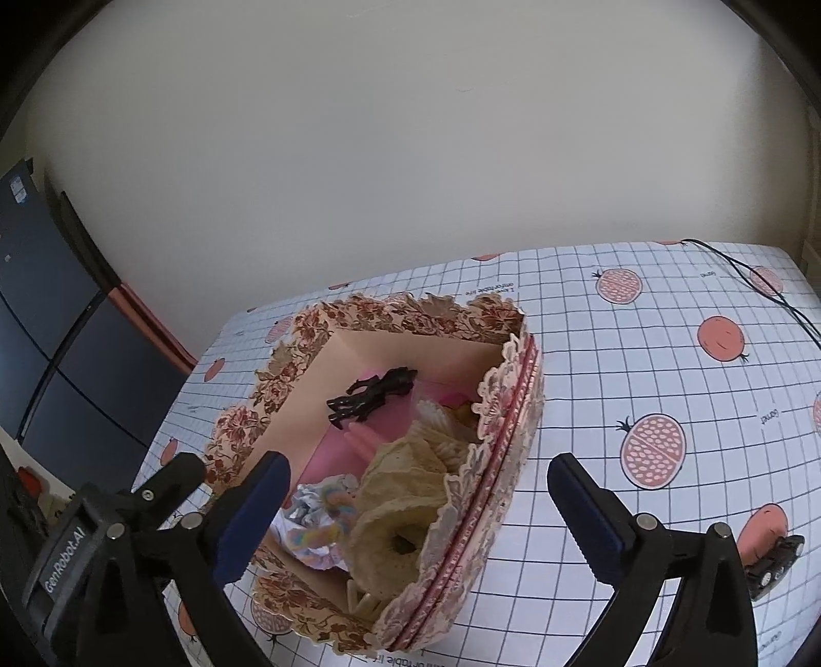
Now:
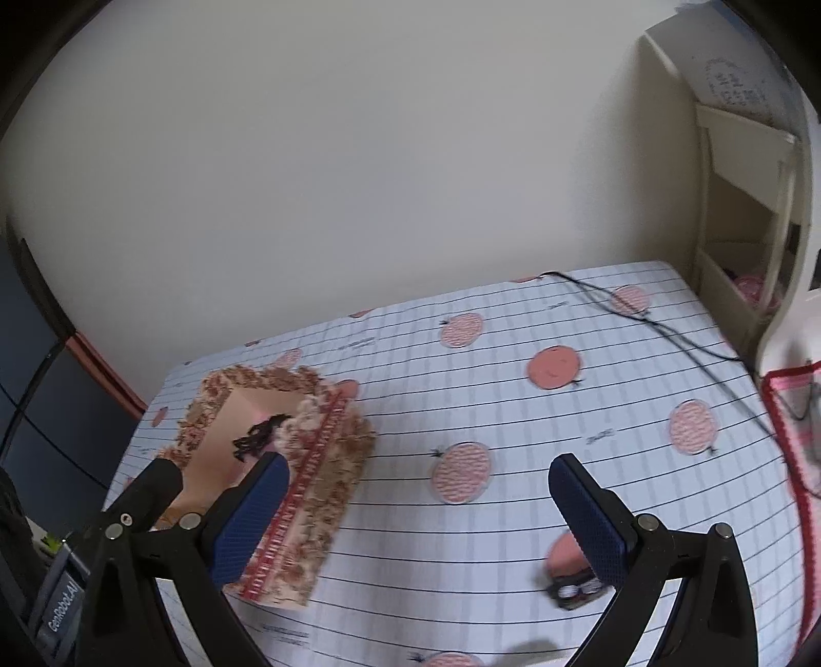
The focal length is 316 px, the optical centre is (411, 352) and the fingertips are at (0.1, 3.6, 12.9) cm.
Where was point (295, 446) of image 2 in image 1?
[495, 412]
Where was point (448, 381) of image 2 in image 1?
[620, 340]
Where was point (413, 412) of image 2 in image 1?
[585, 374]
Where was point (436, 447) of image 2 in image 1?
[622, 418]
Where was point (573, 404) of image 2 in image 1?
[746, 379]
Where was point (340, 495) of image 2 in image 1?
[514, 481]
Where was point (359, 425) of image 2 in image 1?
[540, 385]
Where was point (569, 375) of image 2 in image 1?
[737, 349]
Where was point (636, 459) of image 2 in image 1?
[796, 443]
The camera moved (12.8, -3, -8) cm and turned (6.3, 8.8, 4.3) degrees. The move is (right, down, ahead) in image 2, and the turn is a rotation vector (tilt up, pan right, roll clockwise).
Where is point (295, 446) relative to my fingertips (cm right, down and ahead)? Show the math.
In image 1: (495, 412)
Lens distortion: too large to triangulate
Estimated depth ~ 26.2 cm
Right of the camera ~ -10.5 cm
Down from the camera ~ 8.5 cm
Offset = (right, down, depth) - fingertips = (-10.5, 8.5, 26.2) - (0.1, 3.6, 12.9) = (-10.6, 4.9, 13.3) cm
Between the fingers? no
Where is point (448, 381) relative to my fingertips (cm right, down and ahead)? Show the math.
In image 1: (620, 340)
Lens distortion: too large to triangulate
Estimated depth ~ 38.9 cm
Right of the camera = (x - centre x) * depth / focal length = (448 - 411) * 38.9 / 316 = 4.6 cm
Down from the camera = (y - centre y) * depth / focal length = (381 - 352) * 38.9 / 316 = 3.6 cm
Offset = (right, down, depth) - fingertips = (4.6, 3.6, 38.9) - (0.1, 3.6, 12.9) = (4.5, 0.0, 26.0) cm
Between the fingers? no
